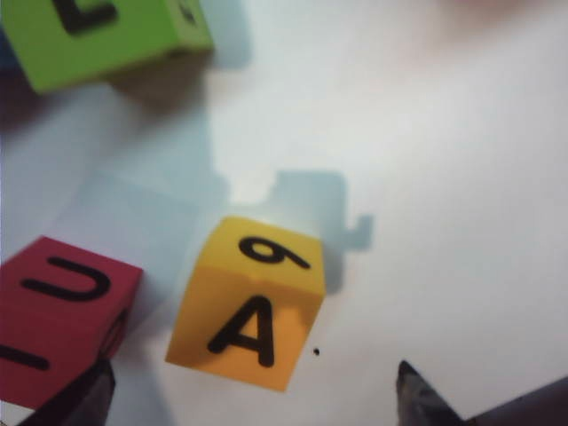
> Work out how far left or right the yellow block is from the claw. Answer in cm. Count right as positive.
-0.8
> Tell me the along-axis distance from the gripper's tips to the yellow block. Answer in cm.
5.1
